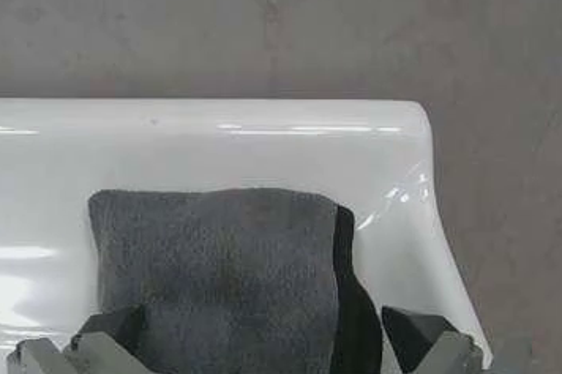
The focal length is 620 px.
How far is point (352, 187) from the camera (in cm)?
27.2
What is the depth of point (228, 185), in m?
0.270
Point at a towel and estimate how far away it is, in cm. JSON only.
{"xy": [218, 262], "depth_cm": 22.4}
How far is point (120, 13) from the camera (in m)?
0.260
